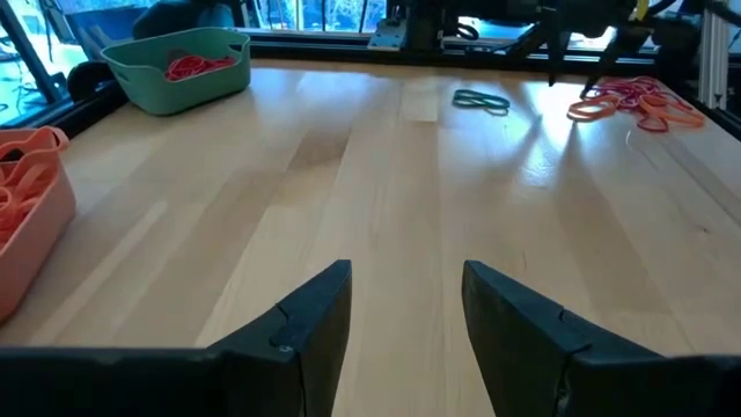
Measured left/right from the fingertips, the orange basket at (37, 196) sits 25 centimetres to the left.
Seen from the wrist camera, the teal basket at (222, 82) sits off the gripper axis vertically, at 5 centimetres up.
Counting only the direction the gripper points, the teal basket at (222, 82) is ahead of the jaw tips by 38 centimetres.
